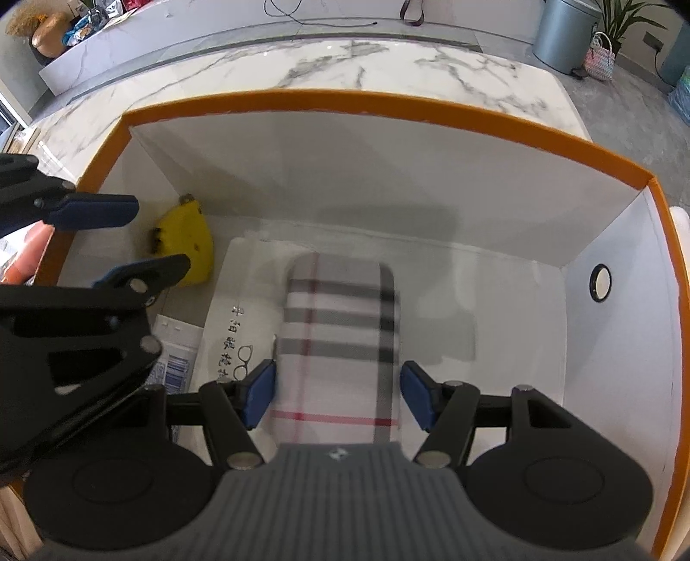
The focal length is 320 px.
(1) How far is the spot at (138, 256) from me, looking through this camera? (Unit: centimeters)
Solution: 17.4 cm.
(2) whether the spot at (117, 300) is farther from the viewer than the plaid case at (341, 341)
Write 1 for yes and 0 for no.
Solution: 0
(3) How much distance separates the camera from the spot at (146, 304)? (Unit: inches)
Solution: Close to 3.9 in.
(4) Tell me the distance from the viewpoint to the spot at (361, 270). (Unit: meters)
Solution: It's about 0.145 m away.
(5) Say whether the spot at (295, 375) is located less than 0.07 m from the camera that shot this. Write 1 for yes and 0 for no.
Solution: 0
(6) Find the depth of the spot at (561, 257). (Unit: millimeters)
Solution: Estimated at 184 mm.
